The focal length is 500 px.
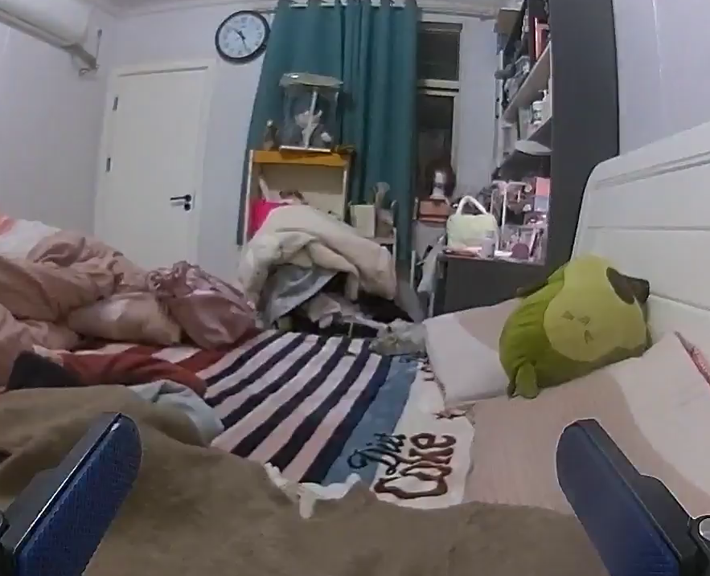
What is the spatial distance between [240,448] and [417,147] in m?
2.844

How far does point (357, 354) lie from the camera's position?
4.584 ft

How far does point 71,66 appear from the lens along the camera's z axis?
2.967m

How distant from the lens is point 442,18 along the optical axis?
3.099 meters

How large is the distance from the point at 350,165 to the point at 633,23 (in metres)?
2.057

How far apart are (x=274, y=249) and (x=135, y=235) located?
201.9cm

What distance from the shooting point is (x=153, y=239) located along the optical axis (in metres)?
3.490

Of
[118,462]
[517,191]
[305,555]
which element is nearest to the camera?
[118,462]

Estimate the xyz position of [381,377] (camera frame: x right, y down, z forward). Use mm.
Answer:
(64, 217, 1179)

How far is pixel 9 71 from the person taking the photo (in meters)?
2.362

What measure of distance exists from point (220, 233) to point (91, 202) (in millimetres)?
1188

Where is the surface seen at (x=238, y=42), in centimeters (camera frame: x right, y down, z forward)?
(-85.9, -181.7, 326.9)

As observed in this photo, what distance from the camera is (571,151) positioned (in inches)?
60.81

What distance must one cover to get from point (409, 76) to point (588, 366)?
8.951ft

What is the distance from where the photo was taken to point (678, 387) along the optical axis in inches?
25.62

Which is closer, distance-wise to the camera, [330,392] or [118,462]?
[118,462]

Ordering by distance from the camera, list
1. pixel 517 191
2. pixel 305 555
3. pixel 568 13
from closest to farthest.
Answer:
pixel 305 555 → pixel 568 13 → pixel 517 191

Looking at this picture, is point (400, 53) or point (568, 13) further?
point (400, 53)

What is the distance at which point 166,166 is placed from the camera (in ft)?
11.247

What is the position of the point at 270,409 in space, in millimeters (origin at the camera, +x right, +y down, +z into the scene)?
(-163, 235, 930)

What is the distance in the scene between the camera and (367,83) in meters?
3.087

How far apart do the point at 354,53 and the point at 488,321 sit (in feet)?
7.937

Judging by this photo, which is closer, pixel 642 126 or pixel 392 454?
pixel 392 454
